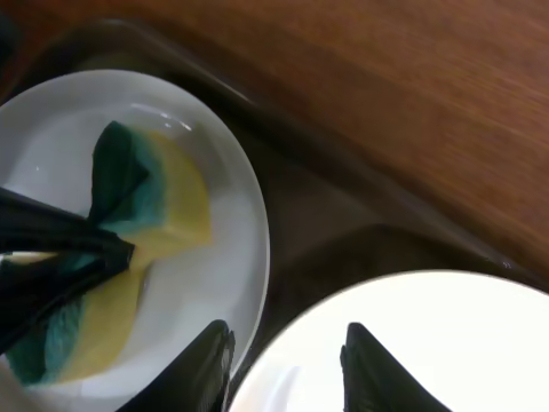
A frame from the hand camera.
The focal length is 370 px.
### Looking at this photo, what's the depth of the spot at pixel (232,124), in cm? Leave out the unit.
20.0

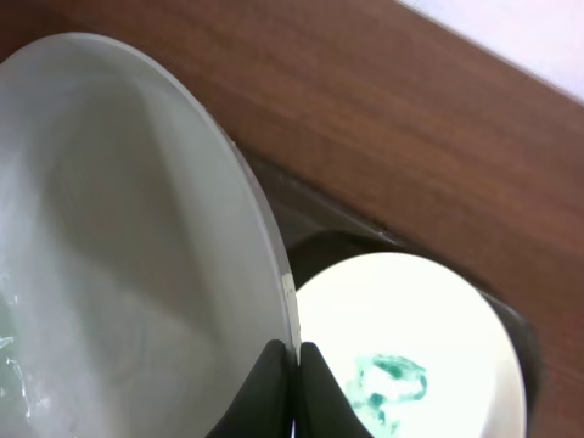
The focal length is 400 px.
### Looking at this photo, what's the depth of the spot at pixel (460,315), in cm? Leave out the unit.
26.9

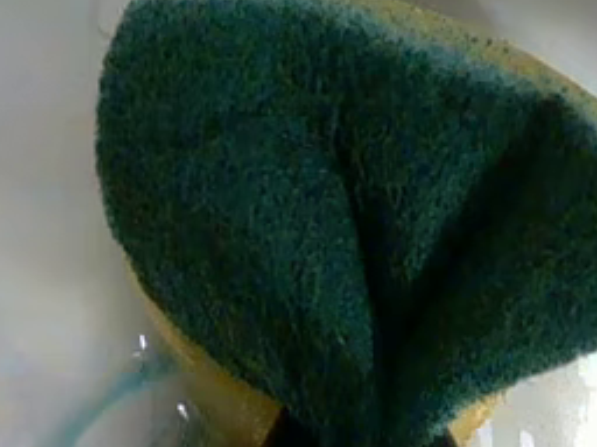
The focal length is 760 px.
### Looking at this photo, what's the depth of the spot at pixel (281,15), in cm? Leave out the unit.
7.4

